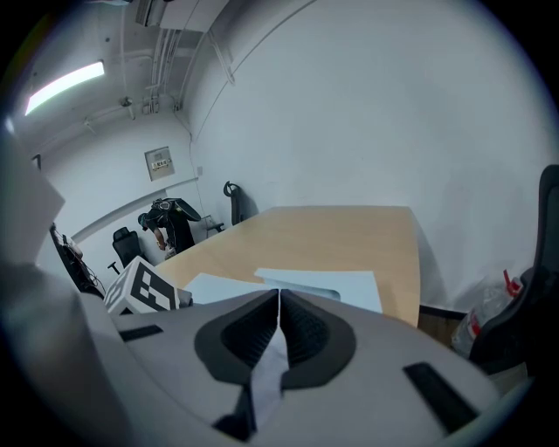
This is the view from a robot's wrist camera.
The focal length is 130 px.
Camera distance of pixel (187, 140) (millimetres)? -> 2080 millimetres.
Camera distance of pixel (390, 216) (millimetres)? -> 493 millimetres.
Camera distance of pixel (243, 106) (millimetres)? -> 949 millimetres.
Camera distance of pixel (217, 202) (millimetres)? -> 2236 millimetres.
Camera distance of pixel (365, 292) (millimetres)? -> 178 millimetres.
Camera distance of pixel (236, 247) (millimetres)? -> 616 millimetres.
